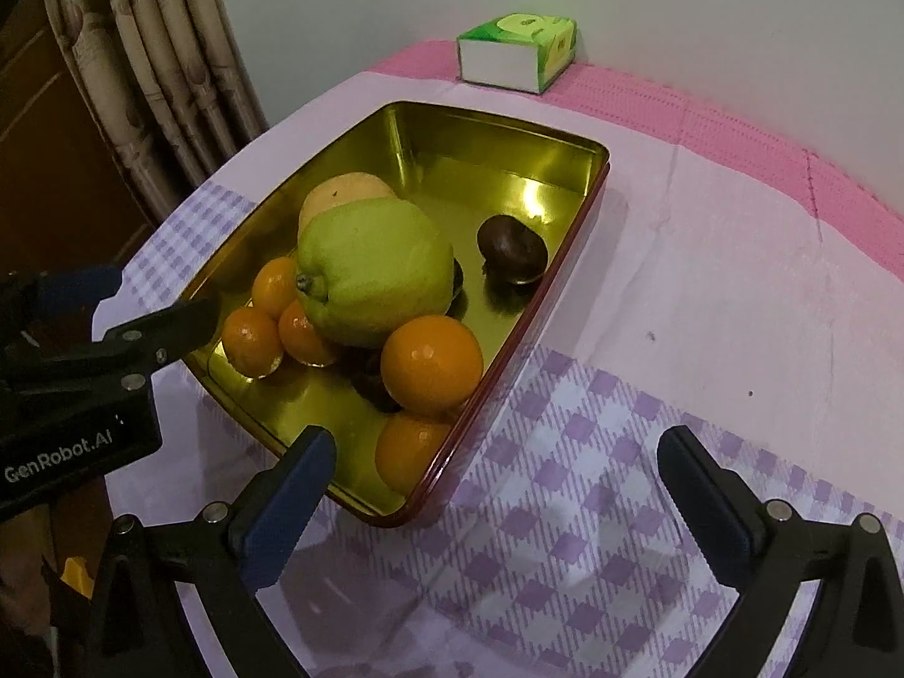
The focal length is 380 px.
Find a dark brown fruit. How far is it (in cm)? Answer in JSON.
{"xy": [515, 253], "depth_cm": 19.9}
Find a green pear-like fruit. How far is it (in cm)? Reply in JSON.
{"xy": [375, 267], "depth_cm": 13.1}
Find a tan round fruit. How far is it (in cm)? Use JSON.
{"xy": [344, 188], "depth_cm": 19.7}
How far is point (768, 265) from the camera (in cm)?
22.5
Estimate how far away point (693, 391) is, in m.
0.18
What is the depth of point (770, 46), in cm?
25.7
